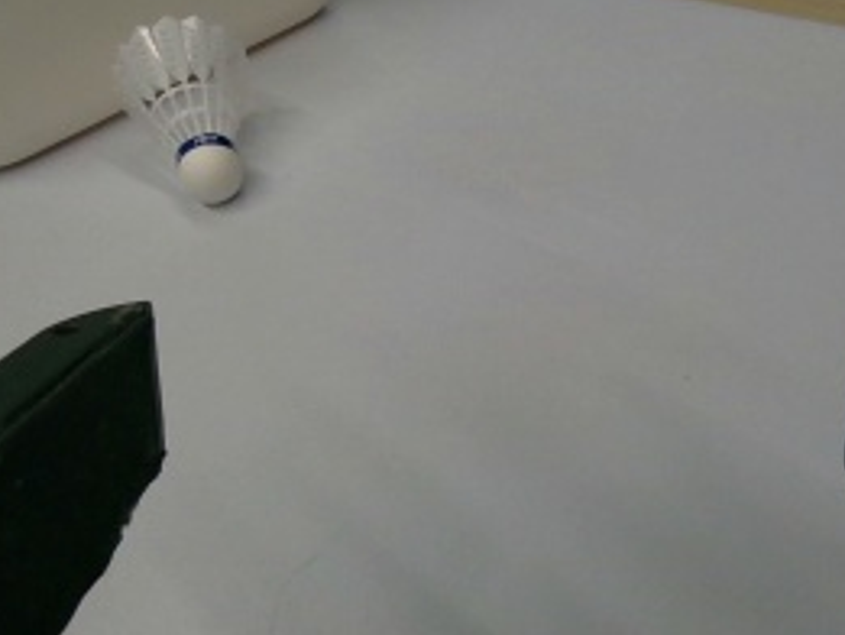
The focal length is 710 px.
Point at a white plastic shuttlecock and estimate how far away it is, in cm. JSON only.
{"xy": [182, 63], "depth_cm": 30.2}
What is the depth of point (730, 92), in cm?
31.4
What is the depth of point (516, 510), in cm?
17.7
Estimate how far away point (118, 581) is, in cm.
17.8
